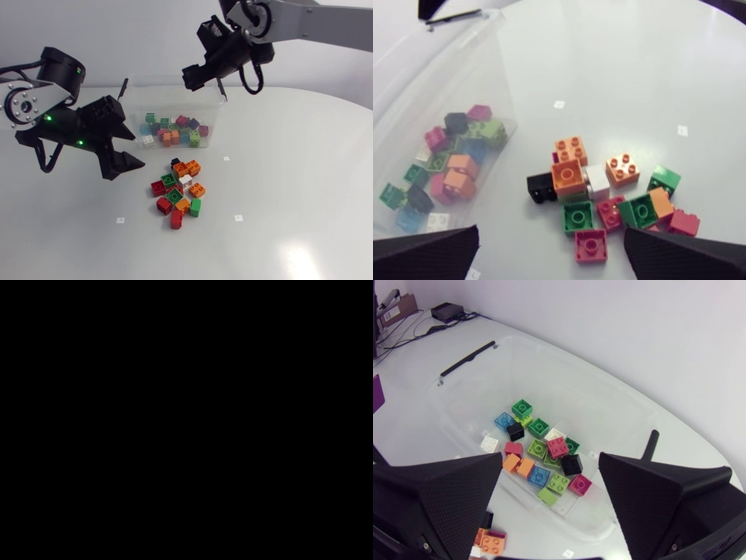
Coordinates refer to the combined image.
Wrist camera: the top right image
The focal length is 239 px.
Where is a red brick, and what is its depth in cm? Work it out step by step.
Pixel: (591, 249)
Endpoints: (575, 247), (606, 245)
Apparent size = √((606 - 575)² + (247 - 245)²) = 31 px
True size ≈ 3.2 cm
Depth = focal length × true size / apparent size = 239 × 3.2 / 31 = 24.7 cm
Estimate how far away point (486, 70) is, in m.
0.248
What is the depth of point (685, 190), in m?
0.260
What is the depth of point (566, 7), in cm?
60.7
